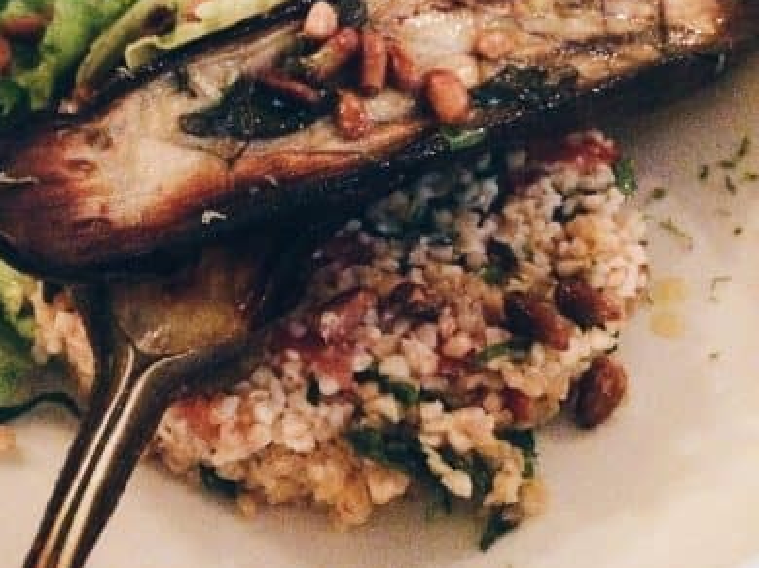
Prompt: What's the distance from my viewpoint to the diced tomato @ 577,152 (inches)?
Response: about 19.6 inches

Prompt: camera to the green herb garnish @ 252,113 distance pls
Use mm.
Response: about 472 millimetres

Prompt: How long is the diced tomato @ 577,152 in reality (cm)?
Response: about 2.4 centimetres

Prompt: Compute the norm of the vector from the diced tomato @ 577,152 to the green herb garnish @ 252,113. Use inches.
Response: about 3.5 inches

